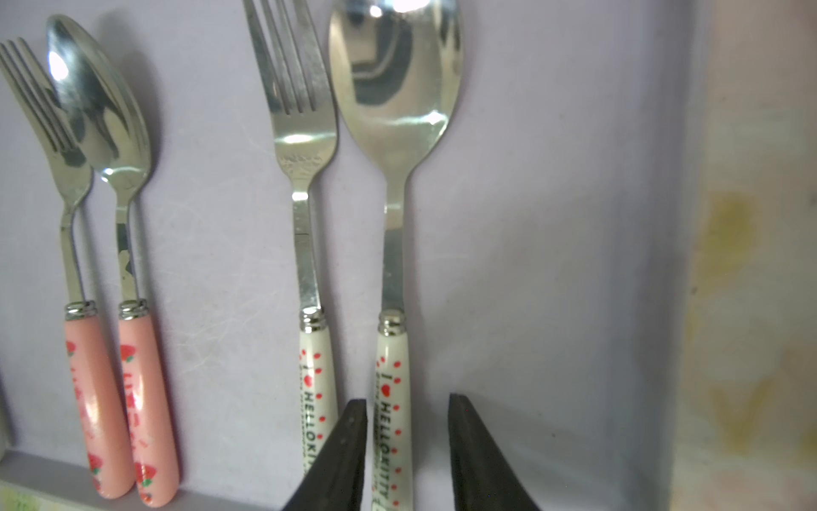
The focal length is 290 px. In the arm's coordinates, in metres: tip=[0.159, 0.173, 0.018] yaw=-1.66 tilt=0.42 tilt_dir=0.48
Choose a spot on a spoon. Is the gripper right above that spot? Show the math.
Spoon: pixel (95, 94)
Where the gripper would land: (406, 413)
Error right in the image ≈ -0.105 m
Error up in the image ≈ 0.098 m
Image right, in the arm's axes = (cos(yaw), sin(yaw)) = (cos(-1.66), sin(-1.66)) = (-0.089, -0.996)
Image up, in the arm's axes = (-sin(yaw), cos(yaw)) = (0.996, -0.089)
Move = error right × image right + error up × image up = -0.105 × (-0.089, -0.996) + 0.098 × (0.996, -0.089) = (0.107, 0.096) m
New position = tip + move = (0.159, 0.173) + (0.107, 0.096) = (0.266, 0.269) m
Distance to move = √(0.107² + 0.096²) = 0.144 m
Lined up (within 0.02 m)? 0.144 ≥ 0.02, so no
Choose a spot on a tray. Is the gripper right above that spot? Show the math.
Tray: pixel (549, 226)
Where the gripper would land: (406, 413)
Error right in the image ≈ 0.041 m
Error up in the image ≈ 0.058 m
Image right, in the arm's axes = (cos(yaw), sin(yaw)) = (cos(-1.66), sin(-1.66)) = (-0.089, -0.996)
Image up, in the arm's axes = (-sin(yaw), cos(yaw)) = (0.996, -0.089)
Move = error right × image right + error up × image up = 0.041 × (-0.089, -0.996) + 0.058 × (0.996, -0.089) = (0.054, -0.046) m
New position = tip + move = (0.159, 0.173) + (0.054, -0.046) = (0.213, 0.127) m
Distance to move = √(0.054² + (-0.046)²) = 0.071 m
Lined up (within 0.02 m)? 0.071 ≥ 0.02, so no
